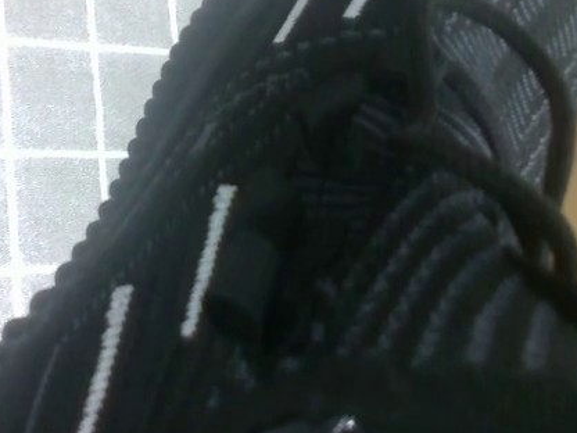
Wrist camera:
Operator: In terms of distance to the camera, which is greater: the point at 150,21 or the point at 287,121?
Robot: The point at 150,21.
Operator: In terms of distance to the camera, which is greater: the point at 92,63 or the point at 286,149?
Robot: The point at 92,63.
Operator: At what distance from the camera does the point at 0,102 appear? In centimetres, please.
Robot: Roughly 33.3 cm.
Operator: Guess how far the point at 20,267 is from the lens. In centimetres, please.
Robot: Roughly 32.7 cm.
